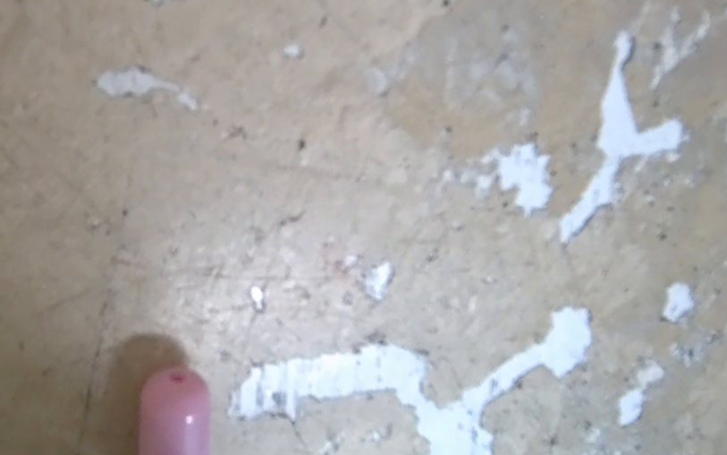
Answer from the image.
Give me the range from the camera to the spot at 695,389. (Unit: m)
Its depth is about 0.157m.

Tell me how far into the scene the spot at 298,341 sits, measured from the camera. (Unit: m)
0.097m, roughly.

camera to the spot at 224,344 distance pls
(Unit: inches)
Maybe 3.5in.

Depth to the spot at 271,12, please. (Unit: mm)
I'd estimate 78mm.

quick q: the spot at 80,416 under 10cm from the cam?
yes

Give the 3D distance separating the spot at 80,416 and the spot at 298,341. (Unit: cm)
It comes to 3.5cm.

